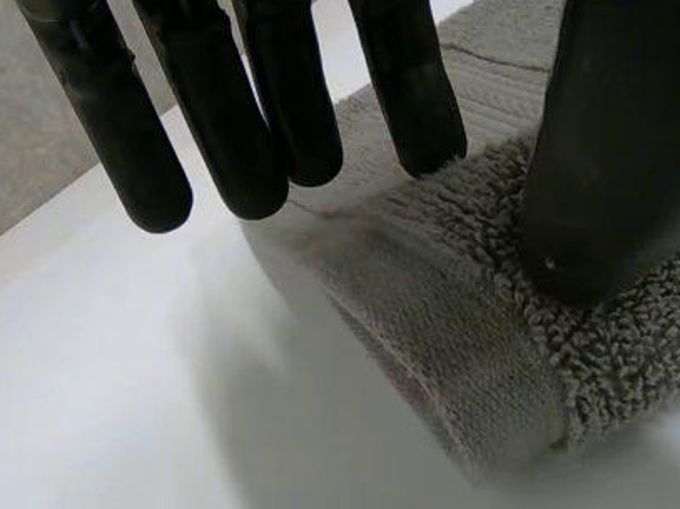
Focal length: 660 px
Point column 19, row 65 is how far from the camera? The depth is 519 mm.
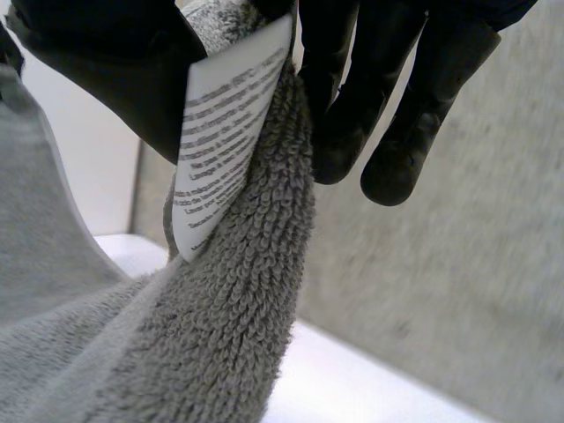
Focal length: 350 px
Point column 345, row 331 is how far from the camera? The depth is 627 mm.
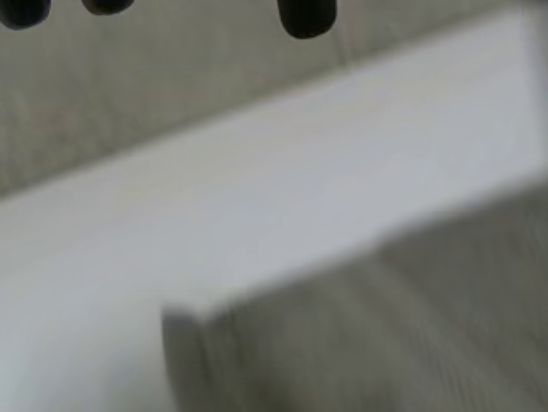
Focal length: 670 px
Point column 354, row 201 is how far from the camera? The depth is 432 mm.
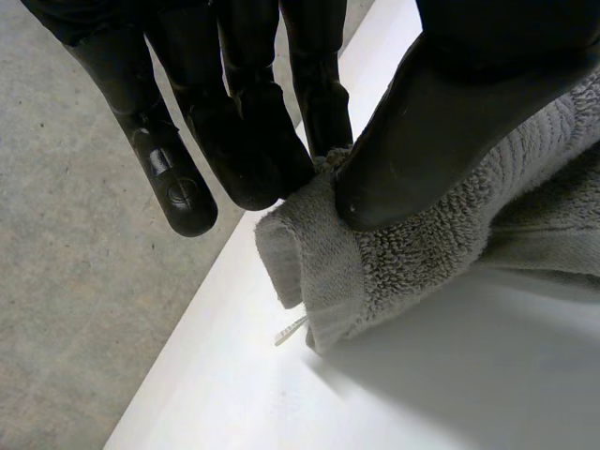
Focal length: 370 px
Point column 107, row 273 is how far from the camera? The depth is 561 mm.
